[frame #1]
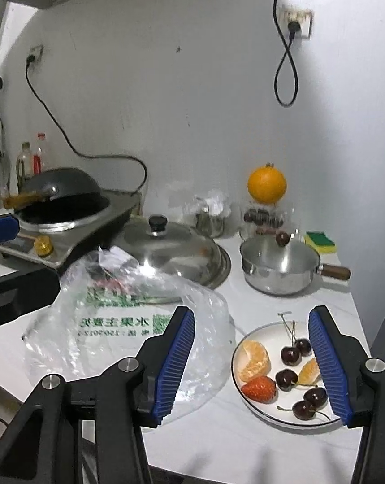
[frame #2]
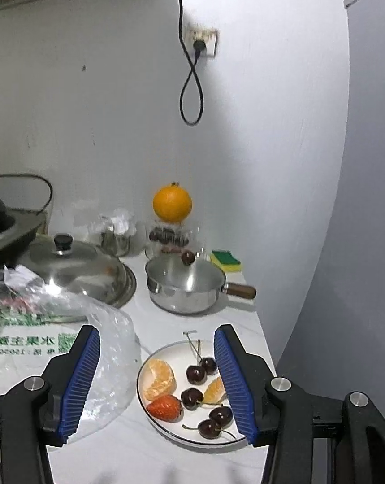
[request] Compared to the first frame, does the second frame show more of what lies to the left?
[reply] No.
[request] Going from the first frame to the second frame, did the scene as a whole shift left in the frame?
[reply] Yes.
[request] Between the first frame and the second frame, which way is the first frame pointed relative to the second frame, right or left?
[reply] Left.
